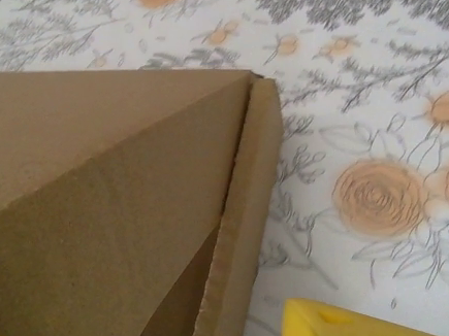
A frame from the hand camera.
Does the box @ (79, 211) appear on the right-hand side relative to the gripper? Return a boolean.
false
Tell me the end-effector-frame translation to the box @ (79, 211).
left by 23 mm, then up by 25 mm, then forward by 7 mm
